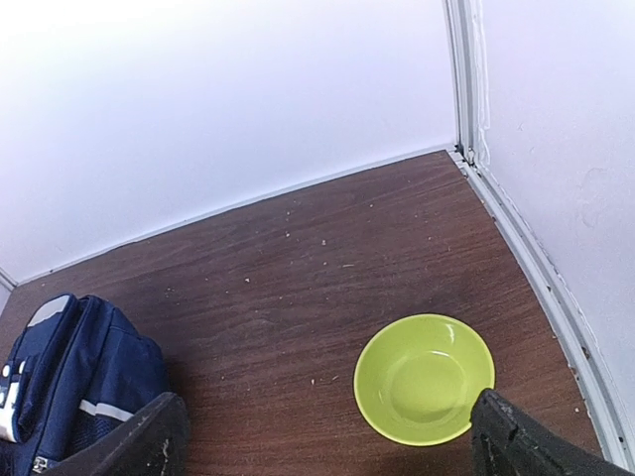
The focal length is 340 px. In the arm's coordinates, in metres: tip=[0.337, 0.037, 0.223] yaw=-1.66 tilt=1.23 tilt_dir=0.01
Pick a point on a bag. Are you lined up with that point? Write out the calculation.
Bag: at (80, 371)
Spot straight below the gripper: (395, 471)
Error right in the picture ≈ -0.267 m
Error up in the picture ≈ 0.058 m
Picture right, in the arm's axes = (cos(yaw), sin(yaw)) = (cos(-1.66), sin(-1.66)) = (-0.089, -0.996)
Picture up, in the arm's axes = (-sin(yaw), cos(yaw)) = (0.996, -0.089)
Move = error right × picture right + error up × picture up = -0.267 × (-0.089, -0.996) + 0.058 × (0.996, -0.089) = (0.082, 0.261) m
Target = tip + move = (0.337, 0.037) + (0.082, 0.261) = (0.419, 0.298) m
Distance to move = √(0.082² + 0.261²) = 0.274 m
Lined up (within 0.02 m)? 0.274 ≥ 0.02, so no
